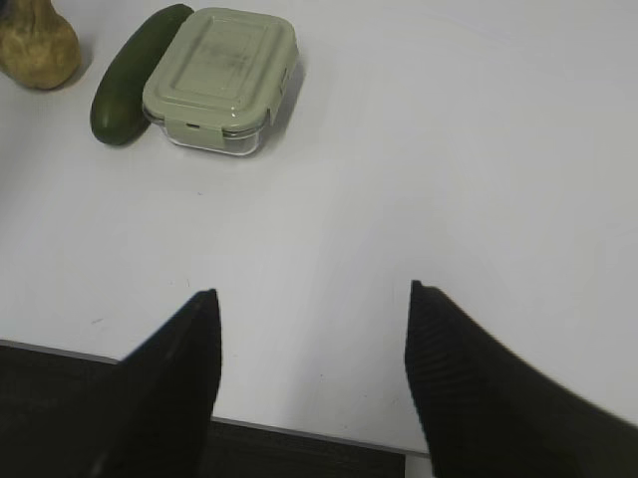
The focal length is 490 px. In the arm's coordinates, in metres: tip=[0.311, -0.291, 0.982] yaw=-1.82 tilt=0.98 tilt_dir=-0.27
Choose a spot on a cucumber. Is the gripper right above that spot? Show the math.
Cucumber: at (118, 121)
Spot straight below the gripper: (298, 445)
Gap right in the image ≈ -0.153 m
Gap up in the image ≈ 0.248 m
Image right, in the arm's axes = (cos(yaw), sin(yaw)) = (cos(-1.82), sin(-1.82)) = (-0.247, -0.969)
Image up, in the arm's axes = (-sin(yaw), cos(yaw)) = (0.969, -0.247)
Move = gap right × image right + gap up × image up = -0.153 × (-0.247, -0.969) + 0.248 × (0.969, -0.247) = (0.278, 0.087) m
New position = tip + move = (0.311, -0.291) + (0.278, 0.087) = (0.589, -0.204) m
Distance to move = √(0.278² + 0.087²) = 0.291 m
Lined up (within 0.02 m)? 0.291 ≥ 0.02, so no
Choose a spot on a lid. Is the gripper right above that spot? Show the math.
Lid: at (217, 80)
Spot straight below the gripper: (298, 445)
Gap right in the image ≈ -0.068 m
Gap up in the image ≈ 0.266 m
Image right, in the arm's axes = (cos(yaw), sin(yaw)) = (cos(-1.82), sin(-1.82)) = (-0.247, -0.969)
Image up, in the arm's axes = (-sin(yaw), cos(yaw)) = (0.969, -0.247)
Move = gap right × image right + gap up × image up = -0.068 × (-0.247, -0.969) + 0.266 × (0.969, -0.247) = (0.275, 0.000) m
New position = tip + move = (0.311, -0.291) + (0.275, 0.000) = (0.586, -0.291) m
Distance to move = √(0.275² + 0.000²) = 0.275 m
Lined up (within 0.02 m)? 0.275 ≥ 0.02, so no
